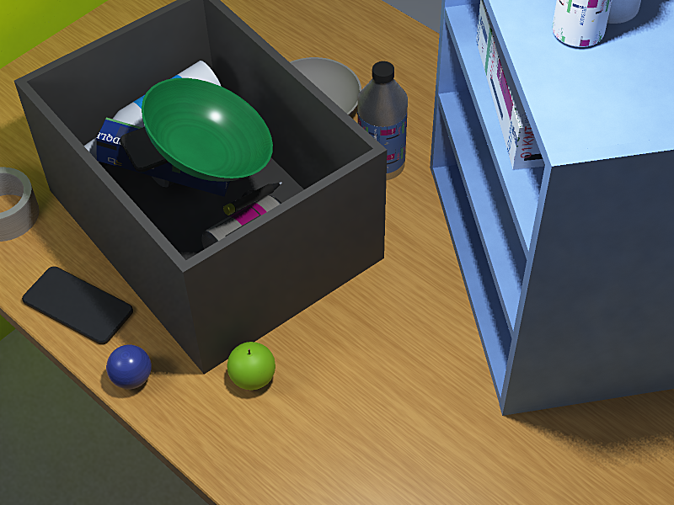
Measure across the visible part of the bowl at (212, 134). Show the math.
Real size ≈ 17.5 cm
Edge pixels: (143, 99), (268, 162)
Apparent size = √((268 - 143)² + (162 - 99)²) = 140 px
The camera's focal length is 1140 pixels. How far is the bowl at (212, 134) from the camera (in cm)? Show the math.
Depth = focal length × real size / apparent size = 1140 × 17.5 / 140 = 142.5 cm
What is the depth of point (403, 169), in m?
1.673
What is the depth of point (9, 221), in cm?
157.8
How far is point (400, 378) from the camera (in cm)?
145.7
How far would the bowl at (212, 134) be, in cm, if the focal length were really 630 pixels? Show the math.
Depth = focal length × real size / apparent size = 630 × 17.5 / 140 = 78.8 cm
